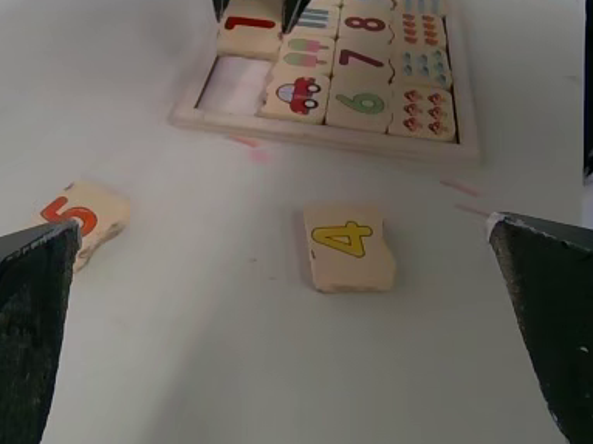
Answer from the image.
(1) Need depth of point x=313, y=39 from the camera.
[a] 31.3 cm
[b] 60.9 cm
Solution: [a]
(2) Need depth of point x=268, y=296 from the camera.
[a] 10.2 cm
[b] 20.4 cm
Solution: [b]
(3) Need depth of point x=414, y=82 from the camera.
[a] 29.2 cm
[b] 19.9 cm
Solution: [a]
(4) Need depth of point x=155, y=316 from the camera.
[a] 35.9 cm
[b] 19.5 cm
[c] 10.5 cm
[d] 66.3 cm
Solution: [b]
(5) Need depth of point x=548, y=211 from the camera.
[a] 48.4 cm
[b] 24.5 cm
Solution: [b]
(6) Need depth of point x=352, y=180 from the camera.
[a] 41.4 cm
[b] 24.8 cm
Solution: [b]
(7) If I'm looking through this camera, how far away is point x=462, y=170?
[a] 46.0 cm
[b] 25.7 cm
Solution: [b]
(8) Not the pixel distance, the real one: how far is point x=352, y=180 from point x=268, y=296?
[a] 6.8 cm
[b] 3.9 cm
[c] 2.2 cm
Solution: [a]
